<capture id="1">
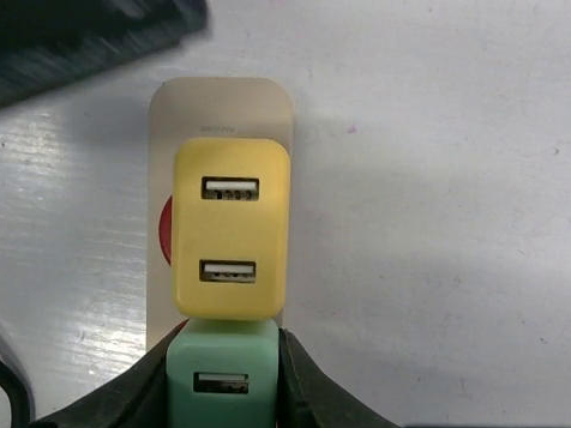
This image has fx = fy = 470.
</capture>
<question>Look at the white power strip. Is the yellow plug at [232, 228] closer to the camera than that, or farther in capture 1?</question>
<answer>closer</answer>
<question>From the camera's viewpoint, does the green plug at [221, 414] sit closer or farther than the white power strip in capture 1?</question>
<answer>closer</answer>
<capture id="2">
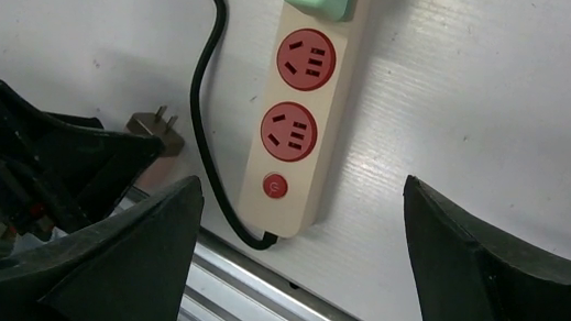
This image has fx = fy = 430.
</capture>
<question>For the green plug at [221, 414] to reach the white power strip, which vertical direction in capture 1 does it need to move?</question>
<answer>up</answer>
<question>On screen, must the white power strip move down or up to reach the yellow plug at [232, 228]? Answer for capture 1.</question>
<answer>down</answer>
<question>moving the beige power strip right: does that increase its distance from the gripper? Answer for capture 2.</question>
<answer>no</answer>
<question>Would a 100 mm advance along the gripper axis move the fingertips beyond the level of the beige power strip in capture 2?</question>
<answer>yes</answer>
